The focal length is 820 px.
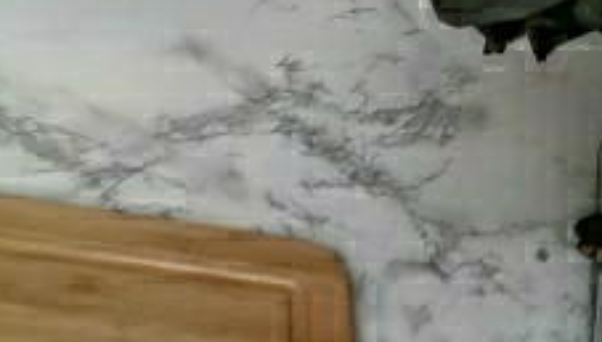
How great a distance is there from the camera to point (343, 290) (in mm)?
341

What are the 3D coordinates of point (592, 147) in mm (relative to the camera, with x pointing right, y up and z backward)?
(141, 12, -387)

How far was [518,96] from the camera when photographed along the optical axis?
39.5cm

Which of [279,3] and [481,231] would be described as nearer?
[481,231]

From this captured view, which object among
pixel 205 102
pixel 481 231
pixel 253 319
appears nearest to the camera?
pixel 253 319

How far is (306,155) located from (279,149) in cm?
1.3

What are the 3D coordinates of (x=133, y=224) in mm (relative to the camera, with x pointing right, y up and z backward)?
(-70, -22, -353)

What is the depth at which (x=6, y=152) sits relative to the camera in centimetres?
38.2

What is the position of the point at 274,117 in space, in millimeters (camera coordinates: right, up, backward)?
(-12, 25, -390)

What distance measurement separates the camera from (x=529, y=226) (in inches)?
14.57

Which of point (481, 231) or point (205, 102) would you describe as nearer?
point (481, 231)

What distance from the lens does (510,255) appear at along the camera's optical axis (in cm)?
36.5

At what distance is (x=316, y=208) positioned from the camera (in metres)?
0.373

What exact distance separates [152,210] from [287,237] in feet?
0.201

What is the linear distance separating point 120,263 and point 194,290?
33 mm

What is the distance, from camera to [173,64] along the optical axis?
0.400 m

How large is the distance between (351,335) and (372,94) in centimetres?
12.2

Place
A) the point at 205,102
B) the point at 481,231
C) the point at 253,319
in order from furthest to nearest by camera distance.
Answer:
the point at 205,102 → the point at 481,231 → the point at 253,319

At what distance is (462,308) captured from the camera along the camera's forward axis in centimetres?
35.6

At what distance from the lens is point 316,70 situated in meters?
0.399

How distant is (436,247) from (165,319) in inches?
4.80

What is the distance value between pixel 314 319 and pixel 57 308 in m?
0.102

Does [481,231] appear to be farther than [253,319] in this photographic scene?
Yes
